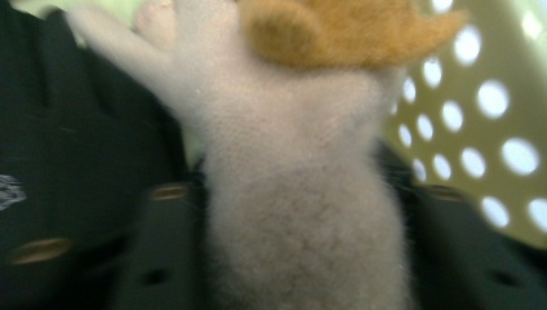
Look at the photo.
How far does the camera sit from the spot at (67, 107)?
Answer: Roughly 0.116 m.
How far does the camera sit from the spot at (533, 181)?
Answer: Roughly 0.066 m.
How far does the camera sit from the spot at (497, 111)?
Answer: Roughly 0.069 m.
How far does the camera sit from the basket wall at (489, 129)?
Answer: Roughly 0.073 m.
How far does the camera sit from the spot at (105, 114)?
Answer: Roughly 0.119 m.
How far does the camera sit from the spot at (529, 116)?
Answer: Roughly 0.062 m.
